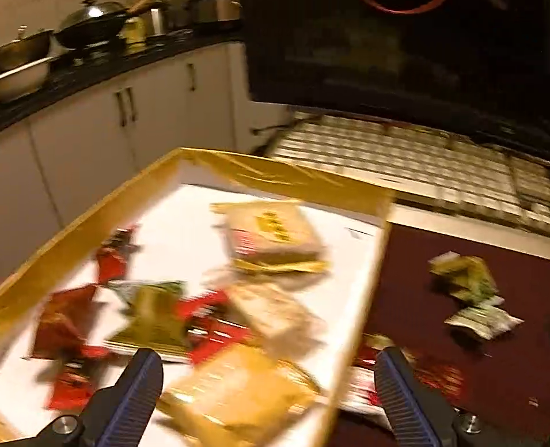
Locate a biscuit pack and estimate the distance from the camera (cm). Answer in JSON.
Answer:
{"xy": [271, 233], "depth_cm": 27.8}

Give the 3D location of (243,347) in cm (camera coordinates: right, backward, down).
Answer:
(-1.8, -18.9, 6.9)

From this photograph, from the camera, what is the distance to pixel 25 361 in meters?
0.20

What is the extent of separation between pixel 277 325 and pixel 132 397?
0.441 feet

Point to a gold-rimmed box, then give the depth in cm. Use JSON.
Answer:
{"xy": [285, 175], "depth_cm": 35.2}

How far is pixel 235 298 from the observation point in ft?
0.77

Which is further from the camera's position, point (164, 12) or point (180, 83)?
point (164, 12)

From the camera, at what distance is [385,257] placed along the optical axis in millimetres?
297

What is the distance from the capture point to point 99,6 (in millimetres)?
1099

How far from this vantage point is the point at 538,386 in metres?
0.18

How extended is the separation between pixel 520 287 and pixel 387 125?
259 mm

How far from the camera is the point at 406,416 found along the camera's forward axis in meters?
0.08

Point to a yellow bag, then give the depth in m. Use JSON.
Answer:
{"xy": [236, 402], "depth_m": 0.157}

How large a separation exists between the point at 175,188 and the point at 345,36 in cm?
27.9

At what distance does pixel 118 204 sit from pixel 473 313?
1.017ft

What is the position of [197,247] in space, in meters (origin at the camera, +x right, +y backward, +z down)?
(-0.067, -0.303, 0.020)

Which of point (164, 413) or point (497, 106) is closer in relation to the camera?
point (164, 413)

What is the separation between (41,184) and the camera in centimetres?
84.9

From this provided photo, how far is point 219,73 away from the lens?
5.304 ft
